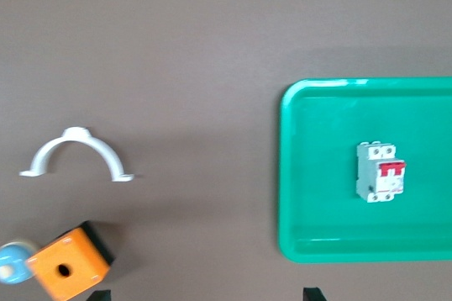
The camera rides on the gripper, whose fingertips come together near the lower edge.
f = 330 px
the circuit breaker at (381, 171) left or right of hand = right
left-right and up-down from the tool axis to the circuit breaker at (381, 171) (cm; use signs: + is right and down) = [20.6, -3.7]
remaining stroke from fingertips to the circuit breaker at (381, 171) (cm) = 25.1
